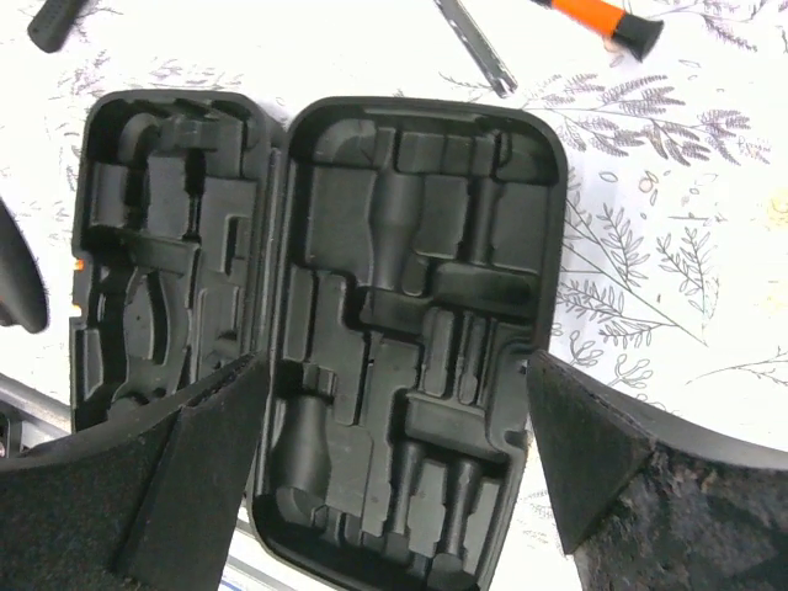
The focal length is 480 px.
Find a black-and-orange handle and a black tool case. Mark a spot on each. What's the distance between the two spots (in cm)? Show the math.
Black-and-orange handle: at (635, 33), depth: about 20.3 cm
Black tool case: at (373, 245), depth: about 25.2 cm
Gap in the image plane: about 14.2 cm
Depth gap = 25.2 - 20.3 = 4.9 cm
Straight-line distance = sqrt(gap in the image plane^2 + depth gap^2) = sqrt(14.2^2 + 4.9^2) = 15.0 cm
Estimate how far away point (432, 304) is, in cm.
24.5
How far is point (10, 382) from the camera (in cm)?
40.3
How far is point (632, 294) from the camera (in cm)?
22.3
